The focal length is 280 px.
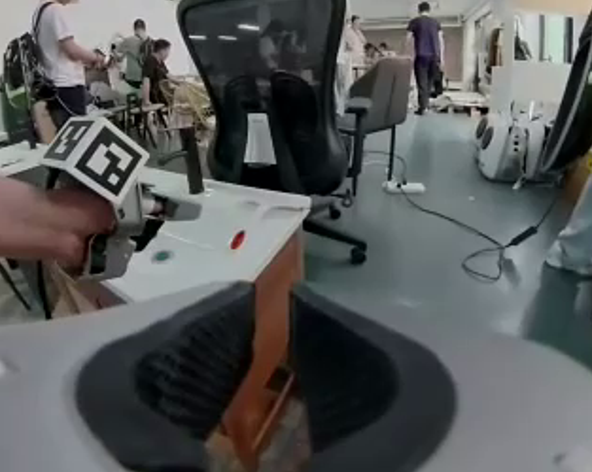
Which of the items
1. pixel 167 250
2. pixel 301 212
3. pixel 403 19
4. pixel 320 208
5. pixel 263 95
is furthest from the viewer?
pixel 403 19

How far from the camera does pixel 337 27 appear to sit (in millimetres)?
600

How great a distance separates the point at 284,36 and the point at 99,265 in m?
0.714

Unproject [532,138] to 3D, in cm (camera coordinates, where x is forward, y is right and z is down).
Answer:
(162.9, 166.8, -55.3)

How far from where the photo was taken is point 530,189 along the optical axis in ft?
5.580

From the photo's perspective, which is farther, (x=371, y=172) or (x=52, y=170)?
(x=371, y=172)

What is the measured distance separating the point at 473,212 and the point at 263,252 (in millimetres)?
1471

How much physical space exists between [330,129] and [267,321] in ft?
1.873

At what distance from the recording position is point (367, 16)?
4.617 m

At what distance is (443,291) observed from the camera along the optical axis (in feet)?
3.541

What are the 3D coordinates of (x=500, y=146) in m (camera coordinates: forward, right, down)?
(1.715, 1.435, -0.530)

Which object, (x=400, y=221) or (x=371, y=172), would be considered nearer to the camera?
(x=400, y=221)

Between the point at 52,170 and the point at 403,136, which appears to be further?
the point at 403,136

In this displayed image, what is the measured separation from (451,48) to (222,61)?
596.0 centimetres

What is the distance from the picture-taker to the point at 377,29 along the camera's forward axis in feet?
15.418

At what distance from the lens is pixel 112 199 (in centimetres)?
24.1

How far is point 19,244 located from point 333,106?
31.87 inches

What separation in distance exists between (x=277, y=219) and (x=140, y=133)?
132.87 inches

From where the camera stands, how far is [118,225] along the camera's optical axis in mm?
260

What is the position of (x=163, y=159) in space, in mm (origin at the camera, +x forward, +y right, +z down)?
(2595, -1321, -708)

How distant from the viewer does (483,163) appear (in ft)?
6.196

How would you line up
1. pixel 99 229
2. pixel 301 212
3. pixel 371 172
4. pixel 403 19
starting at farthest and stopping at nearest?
pixel 403 19, pixel 371 172, pixel 301 212, pixel 99 229

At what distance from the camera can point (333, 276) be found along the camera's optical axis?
118.5 cm
